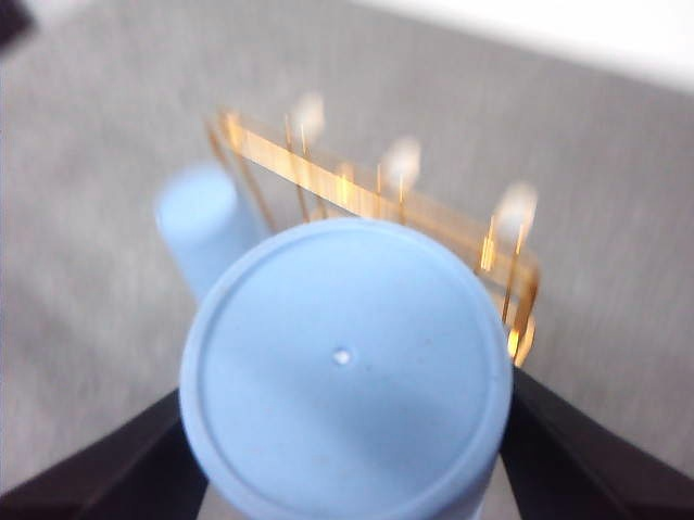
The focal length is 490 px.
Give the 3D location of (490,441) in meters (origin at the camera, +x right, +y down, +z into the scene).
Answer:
(0.024, 0.030, 0.082)

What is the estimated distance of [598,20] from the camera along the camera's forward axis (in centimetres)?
53.5

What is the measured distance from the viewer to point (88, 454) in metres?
0.080

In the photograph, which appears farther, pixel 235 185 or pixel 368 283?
pixel 235 185

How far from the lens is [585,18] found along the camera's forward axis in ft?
1.779

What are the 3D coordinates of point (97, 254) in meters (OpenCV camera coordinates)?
(-0.251, -0.005, 0.502)

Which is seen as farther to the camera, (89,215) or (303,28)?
(303,28)

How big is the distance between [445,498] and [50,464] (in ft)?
1.371

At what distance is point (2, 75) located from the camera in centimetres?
70.7

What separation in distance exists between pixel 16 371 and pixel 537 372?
442 mm

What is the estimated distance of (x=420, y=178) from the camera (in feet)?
1.637

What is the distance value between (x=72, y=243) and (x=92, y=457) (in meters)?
0.501

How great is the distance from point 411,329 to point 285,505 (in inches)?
1.42

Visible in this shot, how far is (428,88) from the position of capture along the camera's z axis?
56.8cm

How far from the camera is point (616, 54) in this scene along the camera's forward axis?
0.548 meters

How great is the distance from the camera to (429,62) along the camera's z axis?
59.1 centimetres

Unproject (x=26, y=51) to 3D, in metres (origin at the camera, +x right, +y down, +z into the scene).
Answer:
(-0.472, -0.307, 0.731)

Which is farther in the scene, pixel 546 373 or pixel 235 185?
pixel 546 373

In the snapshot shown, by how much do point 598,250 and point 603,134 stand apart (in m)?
0.144

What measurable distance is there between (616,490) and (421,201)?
0.425 m

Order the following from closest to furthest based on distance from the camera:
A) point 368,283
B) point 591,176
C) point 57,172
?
point 368,283, point 591,176, point 57,172

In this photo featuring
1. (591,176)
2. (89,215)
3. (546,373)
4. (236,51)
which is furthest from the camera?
(236,51)

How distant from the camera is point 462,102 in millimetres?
548
